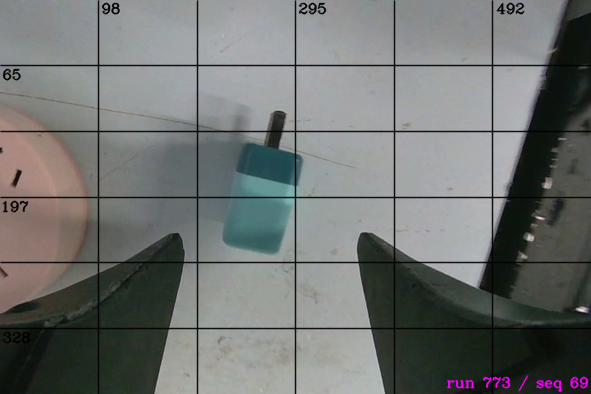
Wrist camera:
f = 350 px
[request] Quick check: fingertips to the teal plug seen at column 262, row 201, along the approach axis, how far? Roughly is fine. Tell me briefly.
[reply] About 1 cm.
